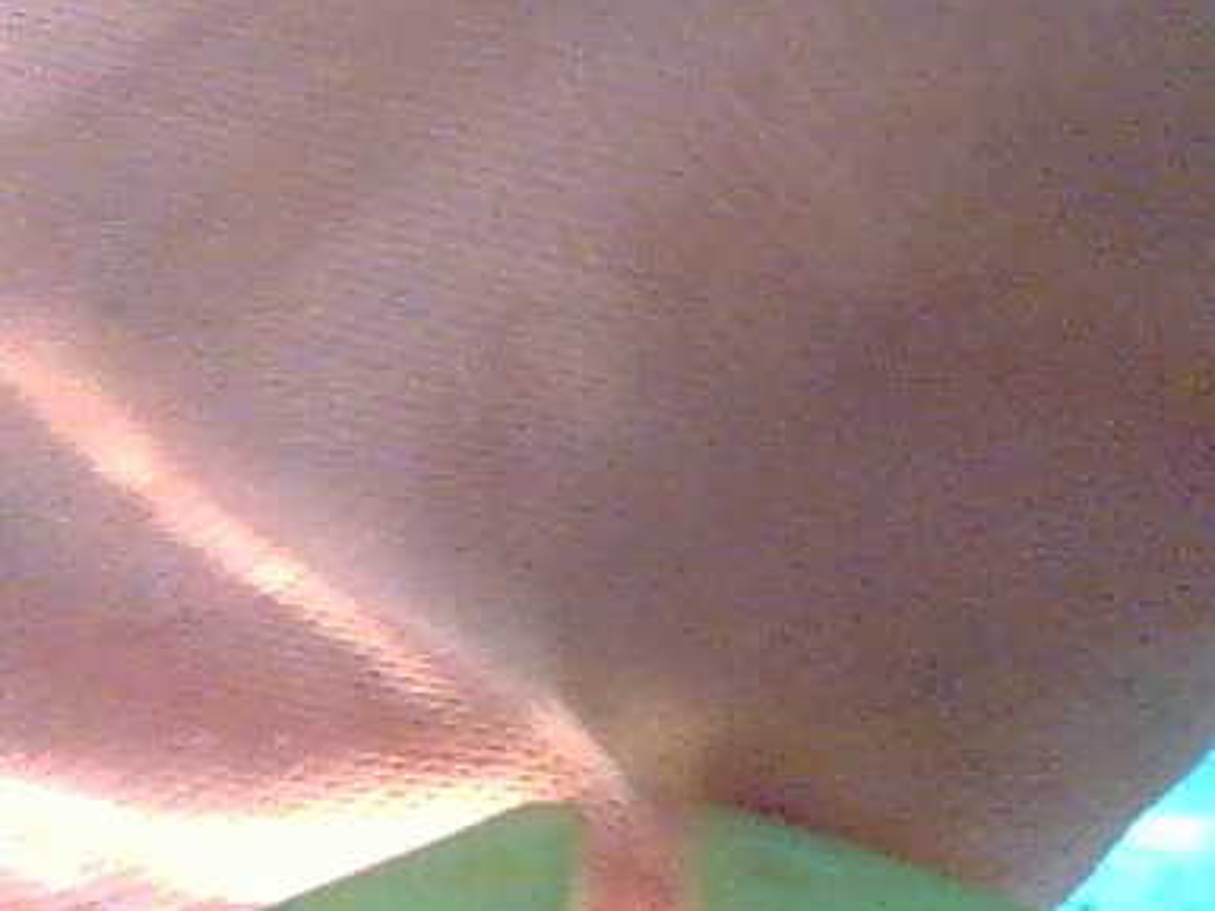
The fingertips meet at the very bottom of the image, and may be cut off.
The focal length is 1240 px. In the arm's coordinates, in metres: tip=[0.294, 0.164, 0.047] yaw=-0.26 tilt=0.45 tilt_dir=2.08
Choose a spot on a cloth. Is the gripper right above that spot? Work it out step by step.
Cloth: pixel (640, 855)
Where the gripper would land: (653, 832)
Offset right in the picture ≈ -0.001 m
Offset up in the picture ≈ -0.002 m
Picture right, in the arm's axes = (cos(yaw), sin(yaw)) = (cos(-0.26), sin(-0.26)) = (0.966, -0.257)
Picture up, in the arm's axes = (-sin(yaw), cos(yaw)) = (0.257, 0.966)
Move = offset right × picture right + offset up × picture up = -0.001 × (0.966, -0.257) + (-0.002) × (0.257, 0.966) = (-0.001, -0.002) m
New position = tip + move = (0.294, 0.164) + (-0.001, -0.002) = (0.293, 0.162) m
Distance to move = √((-0.001)² + (-0.002)²) = 0.002 m
Lined up (within 0.02 m)? 0.002 < 0.02, so yes
